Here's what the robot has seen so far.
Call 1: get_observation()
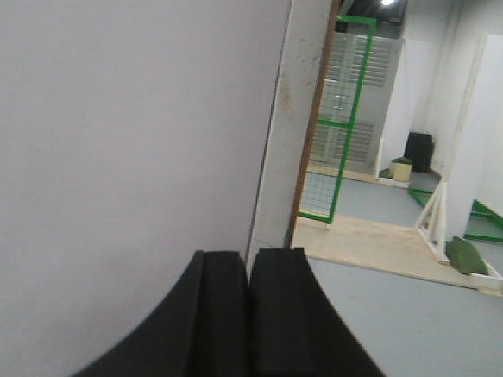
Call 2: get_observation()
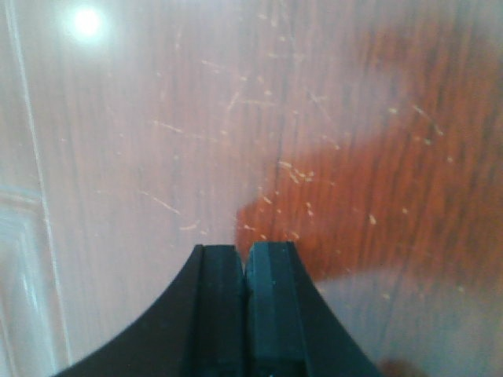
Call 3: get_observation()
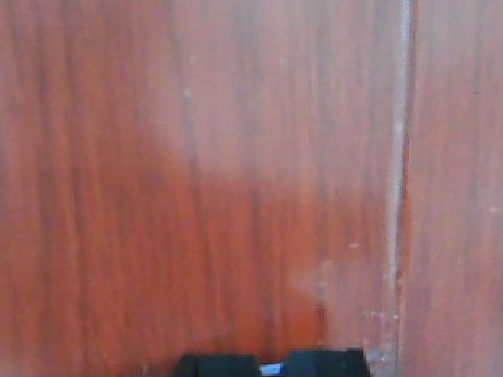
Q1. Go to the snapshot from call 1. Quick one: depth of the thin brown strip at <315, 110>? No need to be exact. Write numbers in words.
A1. Seventeen inches

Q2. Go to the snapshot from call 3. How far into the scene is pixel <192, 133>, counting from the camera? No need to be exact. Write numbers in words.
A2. Four inches

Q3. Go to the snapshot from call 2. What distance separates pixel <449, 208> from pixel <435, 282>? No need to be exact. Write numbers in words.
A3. One inch

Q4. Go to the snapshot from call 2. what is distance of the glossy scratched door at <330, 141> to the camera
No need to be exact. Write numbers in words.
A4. Four inches

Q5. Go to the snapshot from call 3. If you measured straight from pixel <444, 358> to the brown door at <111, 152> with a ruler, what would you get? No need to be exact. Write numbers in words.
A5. Three inches

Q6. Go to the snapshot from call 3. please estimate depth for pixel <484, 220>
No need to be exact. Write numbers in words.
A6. Five inches

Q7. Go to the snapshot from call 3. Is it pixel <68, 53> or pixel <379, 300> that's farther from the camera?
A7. Pixel <379, 300>

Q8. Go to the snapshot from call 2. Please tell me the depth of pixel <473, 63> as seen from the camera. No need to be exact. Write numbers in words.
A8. Three inches

